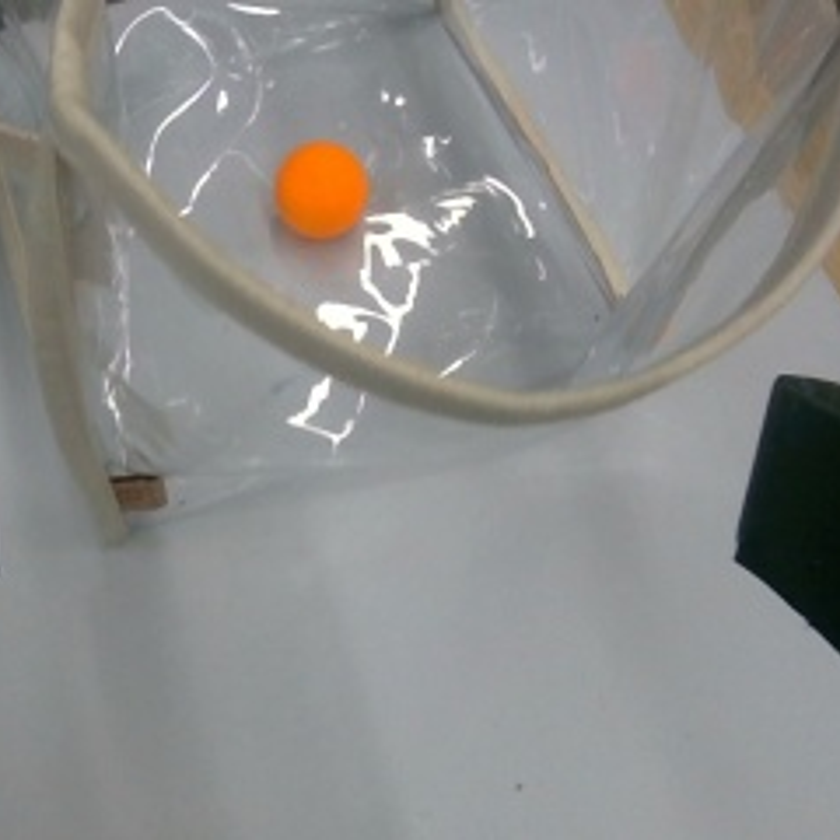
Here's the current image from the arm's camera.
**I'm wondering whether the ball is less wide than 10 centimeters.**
yes

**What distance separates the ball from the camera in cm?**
32.3 centimeters

